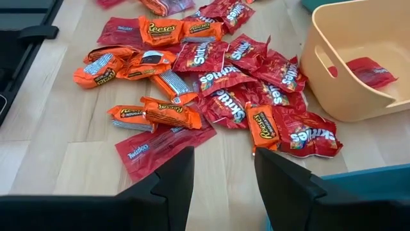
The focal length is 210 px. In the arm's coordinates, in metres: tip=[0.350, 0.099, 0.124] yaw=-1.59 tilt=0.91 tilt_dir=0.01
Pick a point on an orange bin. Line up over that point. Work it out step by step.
Orange bin: at (330, 92)
Spot straight below the gripper: (221, 198)
Offset right in the picture ≈ 0.133 m
Offset up in the picture ≈ 0.113 m
Picture right, in the arm's axes = (cos(yaw), sin(yaw)) = (cos(-1.59), sin(-1.59)) = (-0.019, -1.000)
Picture up, in the arm's axes = (-sin(yaw), cos(yaw)) = (1.000, -0.019)
Move = offset right · picture right + offset up · picture up = 0.133 · (-0.019, -1.000) + 0.113 · (1.000, -0.019) = (0.110, -0.135) m
Goal = tip + move = (0.350, 0.099) + (0.110, -0.135) = (0.460, -0.036) m
Length of the move = √(0.110² + (-0.135)²) = 0.174 m
Lined up before the move (within 0.02 m)? 0.174 ≥ 0.02, so no
